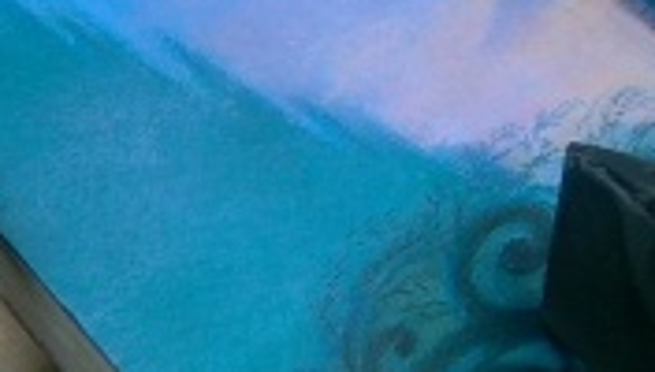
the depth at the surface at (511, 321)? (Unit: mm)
Depth: 98 mm.
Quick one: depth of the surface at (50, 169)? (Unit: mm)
It's roughly 91 mm from the lens.
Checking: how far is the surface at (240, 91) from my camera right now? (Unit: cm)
Depth: 10.4 cm.
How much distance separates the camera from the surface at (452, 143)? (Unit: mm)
I'd say 109 mm.
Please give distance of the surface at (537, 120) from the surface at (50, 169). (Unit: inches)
It comes to 2.6 in.
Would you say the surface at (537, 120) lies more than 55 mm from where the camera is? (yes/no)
Yes
